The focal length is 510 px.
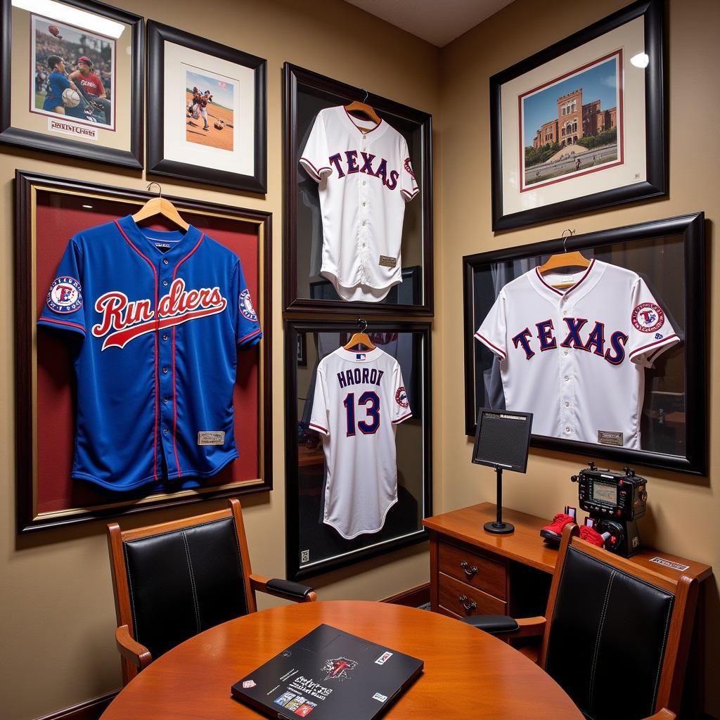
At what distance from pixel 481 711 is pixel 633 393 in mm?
1530

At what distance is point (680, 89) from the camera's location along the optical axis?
2070 millimetres

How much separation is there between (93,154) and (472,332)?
2.07 meters

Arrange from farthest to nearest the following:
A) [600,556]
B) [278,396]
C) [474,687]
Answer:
[278,396] > [600,556] > [474,687]

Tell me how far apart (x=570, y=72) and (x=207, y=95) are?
1711 mm

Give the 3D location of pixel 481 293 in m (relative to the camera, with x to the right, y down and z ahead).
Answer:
(0.70, -0.38, 2.94)

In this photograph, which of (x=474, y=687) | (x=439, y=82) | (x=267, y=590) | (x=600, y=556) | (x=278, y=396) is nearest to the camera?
(x=474, y=687)

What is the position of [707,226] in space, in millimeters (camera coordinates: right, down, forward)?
(1356, -520, 2002)

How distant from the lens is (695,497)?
6.73ft

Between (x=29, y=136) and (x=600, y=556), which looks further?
(x=29, y=136)

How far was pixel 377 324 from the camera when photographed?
291cm

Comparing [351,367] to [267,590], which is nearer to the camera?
[267,590]

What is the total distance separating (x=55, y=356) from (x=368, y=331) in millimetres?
1523

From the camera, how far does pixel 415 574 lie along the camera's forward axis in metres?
3.10

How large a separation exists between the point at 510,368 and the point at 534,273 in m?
0.51

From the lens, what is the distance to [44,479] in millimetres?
1934

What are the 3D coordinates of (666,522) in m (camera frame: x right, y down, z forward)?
(1.27, 0.68, 2.13)

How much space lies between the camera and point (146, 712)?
1.14 metres

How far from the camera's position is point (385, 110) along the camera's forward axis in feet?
9.56

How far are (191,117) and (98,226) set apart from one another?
0.65 m

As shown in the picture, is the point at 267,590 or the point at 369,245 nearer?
the point at 267,590

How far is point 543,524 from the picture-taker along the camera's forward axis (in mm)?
2537

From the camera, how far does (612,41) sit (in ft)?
7.47
